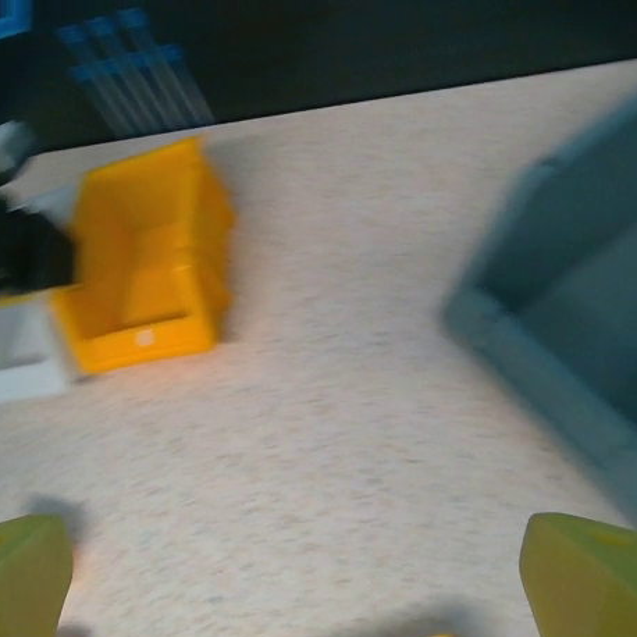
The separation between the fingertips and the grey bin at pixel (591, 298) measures 32.4 centimeters.
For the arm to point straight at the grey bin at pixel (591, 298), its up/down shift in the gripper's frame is 5.7 centimeters down.
